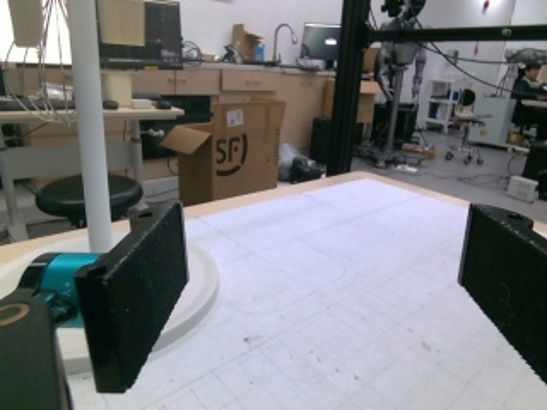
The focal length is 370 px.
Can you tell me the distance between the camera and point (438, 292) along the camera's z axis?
37.0 centimetres

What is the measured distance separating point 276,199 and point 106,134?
68.13 inches

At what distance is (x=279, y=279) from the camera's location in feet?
1.26

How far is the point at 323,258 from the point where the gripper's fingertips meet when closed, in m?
0.32

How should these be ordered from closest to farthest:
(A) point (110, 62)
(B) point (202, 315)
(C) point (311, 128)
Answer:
(B) point (202, 315) → (A) point (110, 62) → (C) point (311, 128)

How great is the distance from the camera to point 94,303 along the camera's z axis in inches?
2.62

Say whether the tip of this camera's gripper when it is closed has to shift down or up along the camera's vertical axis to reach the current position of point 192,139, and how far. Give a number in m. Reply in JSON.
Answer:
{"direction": "up", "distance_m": 0.322}

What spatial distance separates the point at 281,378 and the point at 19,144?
2136 mm

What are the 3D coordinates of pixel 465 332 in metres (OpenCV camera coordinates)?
(0.166, 0.110, 0.313)

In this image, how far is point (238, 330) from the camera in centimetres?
30.6

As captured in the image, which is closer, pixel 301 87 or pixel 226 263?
pixel 226 263

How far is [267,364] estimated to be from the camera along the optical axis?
273 mm

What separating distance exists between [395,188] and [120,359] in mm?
684

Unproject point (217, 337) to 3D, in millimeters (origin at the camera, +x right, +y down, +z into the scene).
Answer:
(-44, 106, 298)

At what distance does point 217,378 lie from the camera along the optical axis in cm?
25.9

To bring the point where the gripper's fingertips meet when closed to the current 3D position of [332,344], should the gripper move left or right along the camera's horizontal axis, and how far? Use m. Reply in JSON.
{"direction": "right", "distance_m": 0.034}

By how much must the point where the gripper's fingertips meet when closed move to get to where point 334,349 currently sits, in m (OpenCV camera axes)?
(0.034, 0.107, 0.177)

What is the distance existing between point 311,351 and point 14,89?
6.528ft

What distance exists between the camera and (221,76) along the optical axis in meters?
2.90

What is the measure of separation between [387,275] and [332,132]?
4.034ft

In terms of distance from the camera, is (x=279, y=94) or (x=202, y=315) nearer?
(x=202, y=315)

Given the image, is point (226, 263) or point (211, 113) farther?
point (211, 113)

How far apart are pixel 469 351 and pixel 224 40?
349.9 centimetres

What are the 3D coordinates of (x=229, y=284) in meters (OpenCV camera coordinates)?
(-0.043, 0.079, 0.370)

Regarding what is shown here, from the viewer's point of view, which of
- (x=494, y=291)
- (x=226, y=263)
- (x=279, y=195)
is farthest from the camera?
(x=279, y=195)

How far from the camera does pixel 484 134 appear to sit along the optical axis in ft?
15.50

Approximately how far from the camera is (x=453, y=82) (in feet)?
16.54
